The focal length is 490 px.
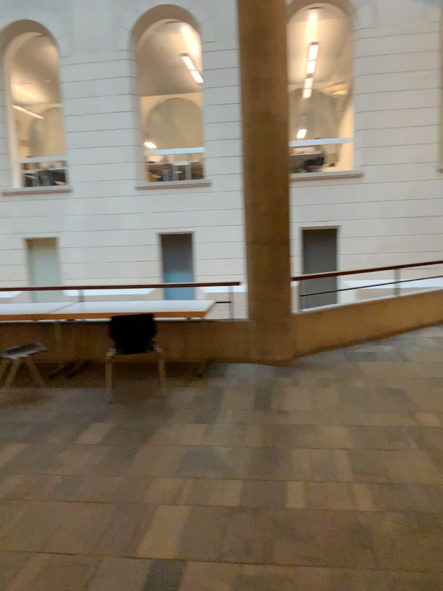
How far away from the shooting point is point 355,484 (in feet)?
9.47

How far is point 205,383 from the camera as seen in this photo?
4938mm

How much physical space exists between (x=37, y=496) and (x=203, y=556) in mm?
1168

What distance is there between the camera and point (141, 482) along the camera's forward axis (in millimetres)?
3021

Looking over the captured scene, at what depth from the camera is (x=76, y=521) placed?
2643mm

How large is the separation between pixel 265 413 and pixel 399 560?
1.91 metres

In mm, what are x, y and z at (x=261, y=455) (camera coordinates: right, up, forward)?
(261, -1095, 3332)

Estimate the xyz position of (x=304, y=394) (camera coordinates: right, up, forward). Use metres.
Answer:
(0.75, -0.92, 4.45)

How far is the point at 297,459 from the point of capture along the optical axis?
3238 millimetres

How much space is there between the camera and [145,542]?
96.4 inches

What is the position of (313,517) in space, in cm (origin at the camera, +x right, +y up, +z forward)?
(48, -118, 259)

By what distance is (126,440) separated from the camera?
3.64m

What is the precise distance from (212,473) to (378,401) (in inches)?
69.5

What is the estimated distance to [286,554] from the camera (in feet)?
7.58

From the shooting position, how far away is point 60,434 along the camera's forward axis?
381cm
